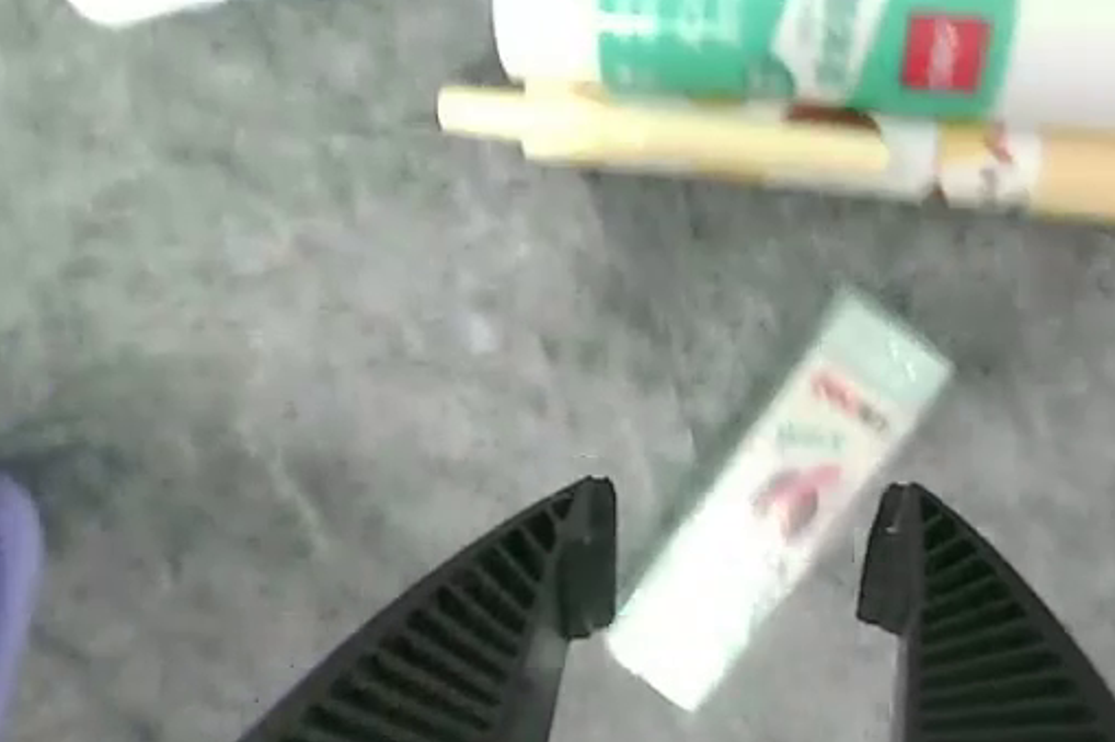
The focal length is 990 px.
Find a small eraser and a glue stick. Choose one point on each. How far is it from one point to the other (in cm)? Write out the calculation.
Small eraser: at (855, 397), depth ≈ 13.6 cm
Glue stick: at (855, 25), depth ≈ 12.1 cm
Gap across the image ≈ 4.6 cm
Depth gap = 13.6 - 12.1 = 1.5 cm
Total distance = √(gap across the image² + depth gap²) = √(4.6² + 1.5²) = 4.8 cm
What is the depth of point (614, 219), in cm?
13.8
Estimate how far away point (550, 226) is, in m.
0.140
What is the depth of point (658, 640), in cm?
14.1
